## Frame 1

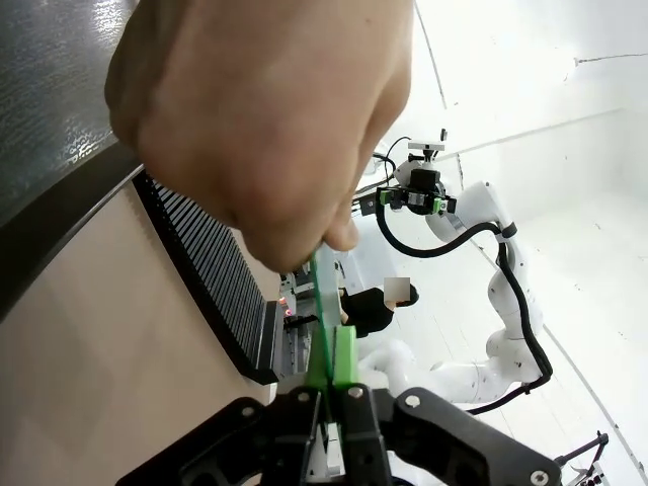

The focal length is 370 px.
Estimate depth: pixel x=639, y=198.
4.12m
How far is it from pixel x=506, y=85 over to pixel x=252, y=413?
4.75m
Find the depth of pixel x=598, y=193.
4.60m
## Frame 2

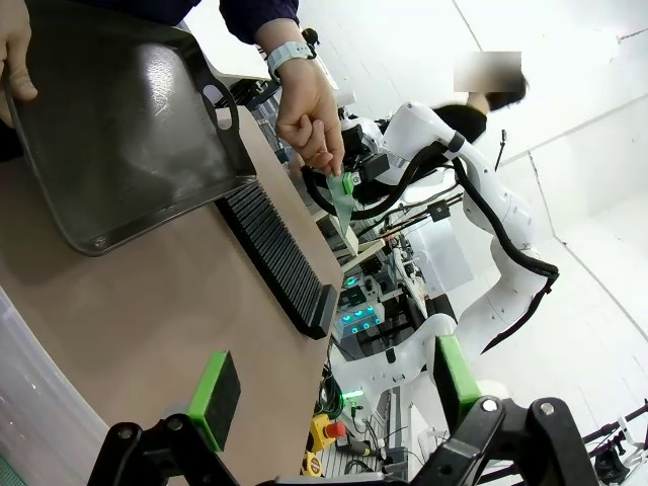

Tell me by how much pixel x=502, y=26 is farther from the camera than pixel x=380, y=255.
0.69m
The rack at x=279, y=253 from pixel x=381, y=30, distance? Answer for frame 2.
3.77m
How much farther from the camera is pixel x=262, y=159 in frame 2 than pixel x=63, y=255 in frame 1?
0.68m
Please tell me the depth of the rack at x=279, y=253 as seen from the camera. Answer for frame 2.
0.75m
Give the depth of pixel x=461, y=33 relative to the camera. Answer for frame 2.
3.42m
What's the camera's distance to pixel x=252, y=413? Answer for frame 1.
0.10m
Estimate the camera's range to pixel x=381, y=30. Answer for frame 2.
3.55m
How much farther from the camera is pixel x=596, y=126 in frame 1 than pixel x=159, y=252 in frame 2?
3.55m
